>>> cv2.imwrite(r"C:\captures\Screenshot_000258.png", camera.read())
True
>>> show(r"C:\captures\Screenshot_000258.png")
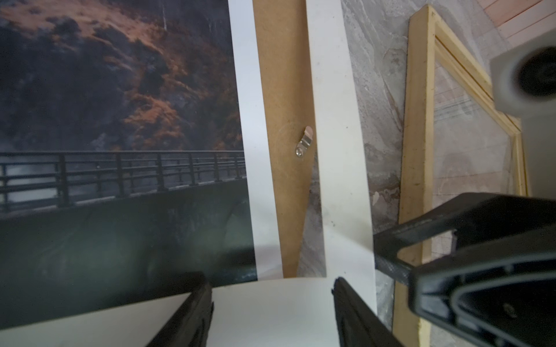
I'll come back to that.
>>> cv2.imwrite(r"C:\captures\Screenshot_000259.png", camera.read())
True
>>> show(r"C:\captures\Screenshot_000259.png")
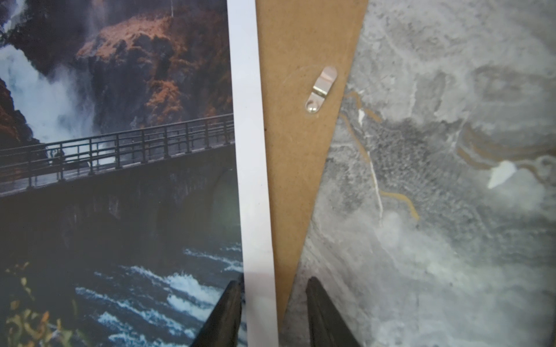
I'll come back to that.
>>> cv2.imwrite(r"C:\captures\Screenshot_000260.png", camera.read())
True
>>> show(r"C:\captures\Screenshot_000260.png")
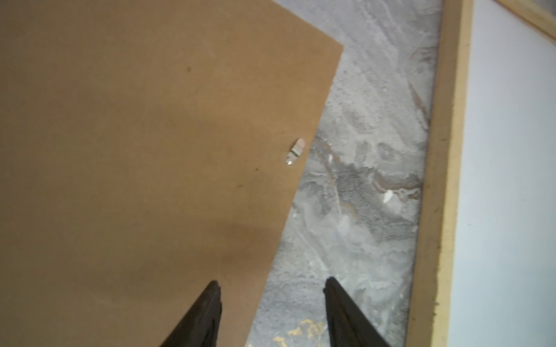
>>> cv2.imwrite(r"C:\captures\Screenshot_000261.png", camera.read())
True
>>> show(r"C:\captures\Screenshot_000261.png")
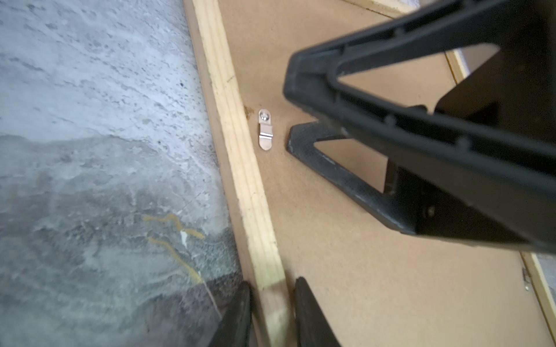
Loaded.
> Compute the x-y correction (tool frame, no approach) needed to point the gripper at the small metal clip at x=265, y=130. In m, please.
left: 0.003 and up: 0.060
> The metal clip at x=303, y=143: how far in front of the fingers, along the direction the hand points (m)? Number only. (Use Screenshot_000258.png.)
0.073
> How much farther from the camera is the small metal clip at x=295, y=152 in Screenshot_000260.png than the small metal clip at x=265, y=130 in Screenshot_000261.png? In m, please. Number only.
0.040
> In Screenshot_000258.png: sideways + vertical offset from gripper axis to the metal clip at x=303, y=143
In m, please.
right: 0.024 and up: 0.046
